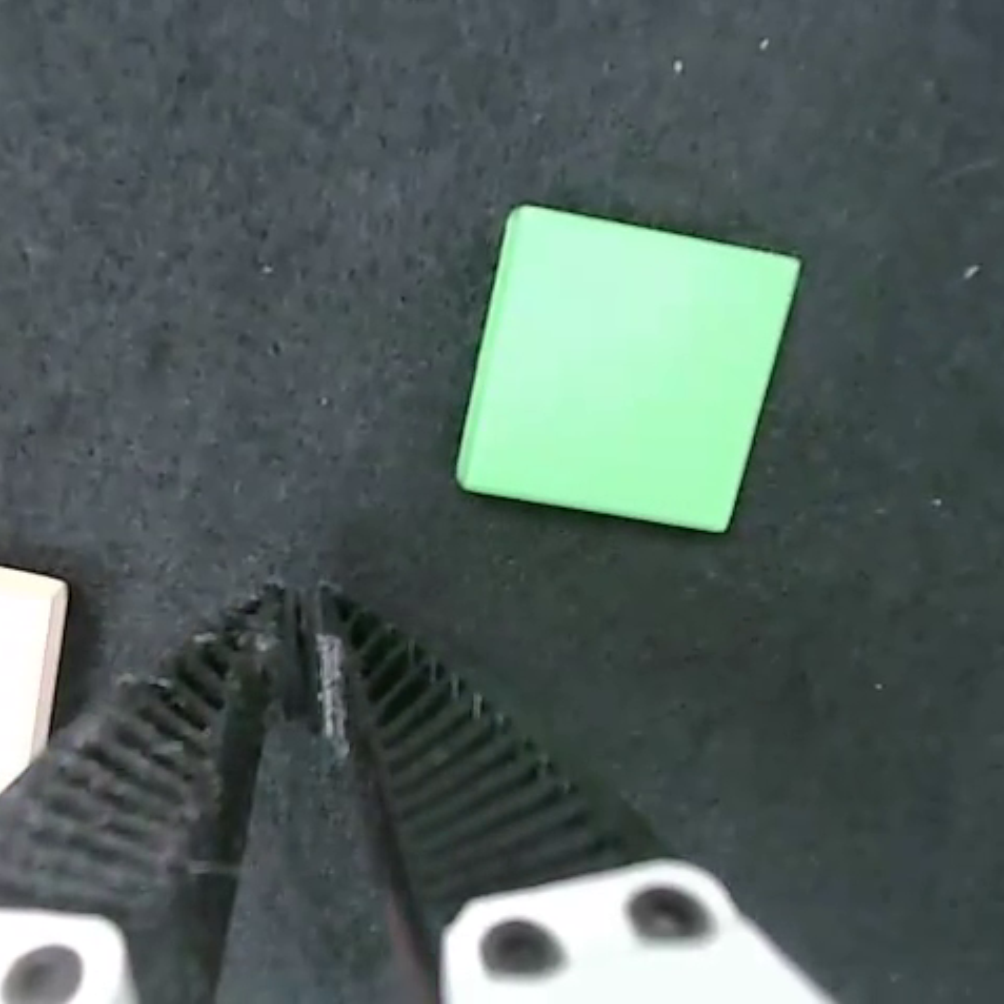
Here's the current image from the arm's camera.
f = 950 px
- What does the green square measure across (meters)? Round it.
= 0.04
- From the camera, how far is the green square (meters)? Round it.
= 0.12
